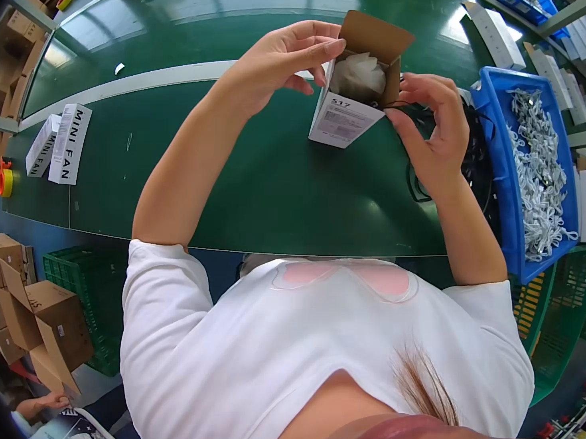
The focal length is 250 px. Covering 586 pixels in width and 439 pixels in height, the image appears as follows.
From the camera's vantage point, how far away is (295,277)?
10.14 inches

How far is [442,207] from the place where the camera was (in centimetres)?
25.7

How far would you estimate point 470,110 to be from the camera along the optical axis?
35.8cm

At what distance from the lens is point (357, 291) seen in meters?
0.24

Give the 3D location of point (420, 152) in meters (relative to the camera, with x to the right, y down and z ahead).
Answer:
(0.121, -0.064, 0.207)

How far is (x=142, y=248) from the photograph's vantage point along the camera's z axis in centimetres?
25.5

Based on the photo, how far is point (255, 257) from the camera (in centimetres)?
56.7

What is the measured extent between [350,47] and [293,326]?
269 mm

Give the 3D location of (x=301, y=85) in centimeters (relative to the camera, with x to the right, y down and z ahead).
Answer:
(0.6, -14.9, 24.5)

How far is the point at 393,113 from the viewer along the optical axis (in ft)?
0.64

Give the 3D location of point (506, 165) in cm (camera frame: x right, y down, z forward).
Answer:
(38.0, -9.3, 31.0)

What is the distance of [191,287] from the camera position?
254mm

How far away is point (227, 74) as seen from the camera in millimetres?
191
